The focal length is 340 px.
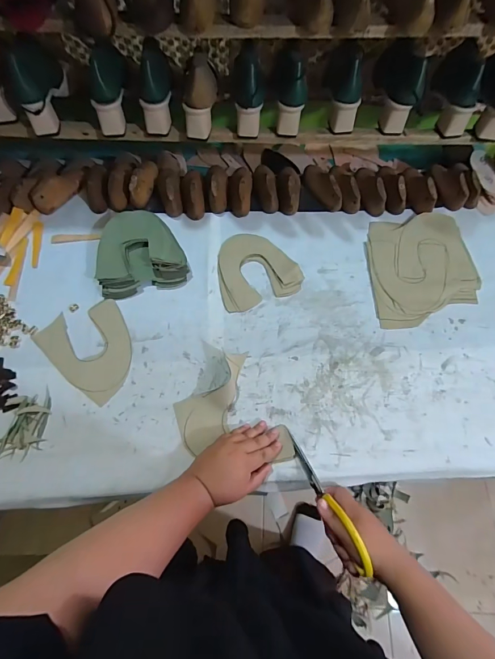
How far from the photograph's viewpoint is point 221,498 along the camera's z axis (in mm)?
488

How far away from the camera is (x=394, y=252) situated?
0.728 m

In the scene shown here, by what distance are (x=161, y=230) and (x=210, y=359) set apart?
0.287m

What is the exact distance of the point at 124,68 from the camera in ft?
2.305

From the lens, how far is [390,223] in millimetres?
765

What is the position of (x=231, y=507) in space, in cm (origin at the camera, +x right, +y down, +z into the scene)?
(-5.7, 64.6, 123.3)

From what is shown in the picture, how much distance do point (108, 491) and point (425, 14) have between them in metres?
0.879

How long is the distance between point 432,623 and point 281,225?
2.273 feet

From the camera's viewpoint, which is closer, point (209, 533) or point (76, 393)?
point (76, 393)

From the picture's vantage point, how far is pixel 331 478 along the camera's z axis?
1.758 ft

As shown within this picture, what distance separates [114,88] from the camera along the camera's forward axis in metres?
0.665

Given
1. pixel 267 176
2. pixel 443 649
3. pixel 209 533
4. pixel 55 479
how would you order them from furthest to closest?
pixel 209 533 → pixel 267 176 → pixel 55 479 → pixel 443 649

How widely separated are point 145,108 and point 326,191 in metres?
0.412

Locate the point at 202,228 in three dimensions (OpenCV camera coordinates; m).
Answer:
(-0.100, -0.226, 0.763)

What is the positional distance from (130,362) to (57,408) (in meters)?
0.141

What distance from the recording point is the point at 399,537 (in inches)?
47.14

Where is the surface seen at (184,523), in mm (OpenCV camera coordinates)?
(-82, 252, 442)

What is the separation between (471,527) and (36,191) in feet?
5.411

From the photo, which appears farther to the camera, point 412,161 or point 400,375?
point 412,161

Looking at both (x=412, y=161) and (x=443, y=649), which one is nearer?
(x=443, y=649)

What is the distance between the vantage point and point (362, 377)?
24.41 inches

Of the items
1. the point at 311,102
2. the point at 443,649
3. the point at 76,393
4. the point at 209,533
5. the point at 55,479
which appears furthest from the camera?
the point at 209,533

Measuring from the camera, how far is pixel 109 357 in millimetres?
629
